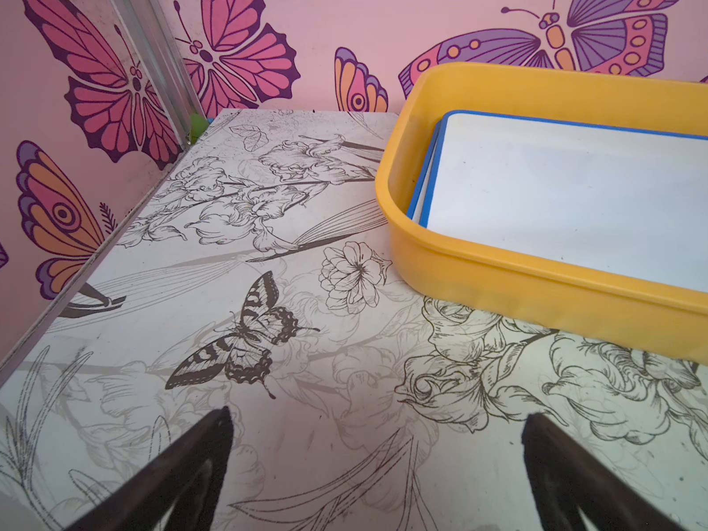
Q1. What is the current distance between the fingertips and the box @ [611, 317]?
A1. 14.2 cm

